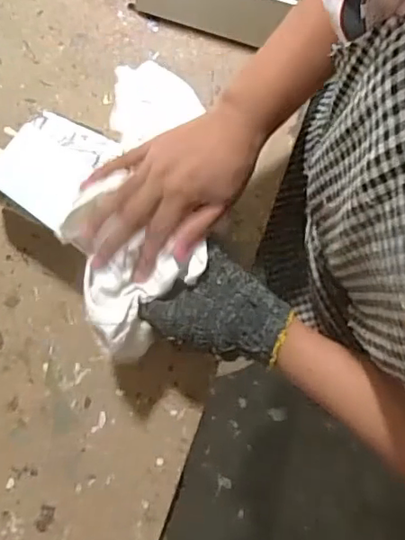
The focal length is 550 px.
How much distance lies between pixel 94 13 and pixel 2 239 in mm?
271

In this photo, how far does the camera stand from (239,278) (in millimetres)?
464

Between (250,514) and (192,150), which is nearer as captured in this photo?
(192,150)

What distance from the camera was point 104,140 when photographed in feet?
1.648

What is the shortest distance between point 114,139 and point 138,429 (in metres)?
0.271

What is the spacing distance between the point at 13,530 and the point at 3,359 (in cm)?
14.9

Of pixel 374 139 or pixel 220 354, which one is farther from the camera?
pixel 220 354

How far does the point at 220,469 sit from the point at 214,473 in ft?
0.051

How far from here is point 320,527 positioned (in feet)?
4.676

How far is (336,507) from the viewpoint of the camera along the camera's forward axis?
1446mm

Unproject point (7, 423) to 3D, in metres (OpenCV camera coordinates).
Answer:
(-0.185, 0.141, 0.547)

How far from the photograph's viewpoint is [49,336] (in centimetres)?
54.8

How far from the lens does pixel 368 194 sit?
0.301 meters

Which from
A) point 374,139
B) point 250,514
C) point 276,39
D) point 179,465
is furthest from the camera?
point 250,514

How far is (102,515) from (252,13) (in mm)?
499

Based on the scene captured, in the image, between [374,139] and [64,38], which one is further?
[64,38]

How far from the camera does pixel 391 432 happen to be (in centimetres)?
42.3

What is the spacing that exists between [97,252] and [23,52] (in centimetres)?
28.3

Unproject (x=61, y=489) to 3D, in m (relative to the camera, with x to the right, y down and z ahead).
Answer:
(-0.130, 0.196, 0.542)

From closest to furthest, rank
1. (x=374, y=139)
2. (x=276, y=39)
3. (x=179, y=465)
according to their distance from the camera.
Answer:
(x=374, y=139) < (x=276, y=39) < (x=179, y=465)

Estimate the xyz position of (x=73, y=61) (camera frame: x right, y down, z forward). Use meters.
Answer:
(-0.143, -0.231, 0.571)

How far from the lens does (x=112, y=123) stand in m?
0.499

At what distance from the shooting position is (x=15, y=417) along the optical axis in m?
0.547
